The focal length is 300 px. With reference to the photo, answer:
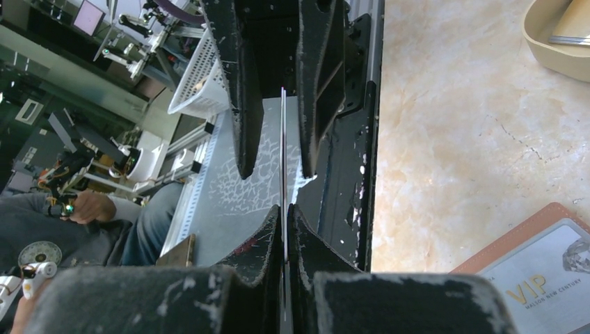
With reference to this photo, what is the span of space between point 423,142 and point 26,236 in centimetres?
121.2

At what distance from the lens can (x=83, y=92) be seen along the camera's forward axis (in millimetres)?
4894

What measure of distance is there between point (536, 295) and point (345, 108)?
31.4 centimetres

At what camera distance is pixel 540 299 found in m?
0.207

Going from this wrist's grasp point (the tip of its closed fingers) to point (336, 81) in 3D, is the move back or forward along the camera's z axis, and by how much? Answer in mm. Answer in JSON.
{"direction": "forward", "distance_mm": 35}

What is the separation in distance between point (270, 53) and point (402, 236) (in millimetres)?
230

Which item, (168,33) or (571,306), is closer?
(571,306)

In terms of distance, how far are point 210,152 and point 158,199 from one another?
9.20 inches

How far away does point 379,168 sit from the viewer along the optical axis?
37.1 cm

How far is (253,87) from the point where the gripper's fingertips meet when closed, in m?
0.068

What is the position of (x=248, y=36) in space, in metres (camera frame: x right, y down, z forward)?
(-0.027, -0.075, 0.170)

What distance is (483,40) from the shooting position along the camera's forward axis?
33.5 cm

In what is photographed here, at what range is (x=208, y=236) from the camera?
601 mm

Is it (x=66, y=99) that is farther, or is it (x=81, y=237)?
(x=66, y=99)

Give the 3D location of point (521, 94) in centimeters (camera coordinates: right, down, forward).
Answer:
(21.4, -7.0, 28.2)

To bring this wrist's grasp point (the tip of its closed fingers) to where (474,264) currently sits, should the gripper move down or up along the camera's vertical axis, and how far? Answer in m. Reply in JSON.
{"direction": "down", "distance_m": 0.060}

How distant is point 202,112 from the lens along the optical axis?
0.818m

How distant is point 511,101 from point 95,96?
19.784 ft

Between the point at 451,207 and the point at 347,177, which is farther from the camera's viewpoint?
the point at 347,177

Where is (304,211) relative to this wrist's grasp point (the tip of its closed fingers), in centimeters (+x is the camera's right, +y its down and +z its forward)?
(1.7, 4.0, 27.9)

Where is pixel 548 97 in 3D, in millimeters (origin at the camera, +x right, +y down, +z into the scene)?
(225, -64, 264)

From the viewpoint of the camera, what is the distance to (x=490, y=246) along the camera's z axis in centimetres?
24.8

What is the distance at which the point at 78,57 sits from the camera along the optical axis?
14.932 ft

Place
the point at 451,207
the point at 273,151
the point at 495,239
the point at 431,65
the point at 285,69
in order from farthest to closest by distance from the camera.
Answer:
the point at 273,151 → the point at 431,65 → the point at 451,207 → the point at 495,239 → the point at 285,69

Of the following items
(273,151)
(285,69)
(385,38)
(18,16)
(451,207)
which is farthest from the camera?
(18,16)

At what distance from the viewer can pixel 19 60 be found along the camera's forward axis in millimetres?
4321

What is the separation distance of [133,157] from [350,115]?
2.574ft
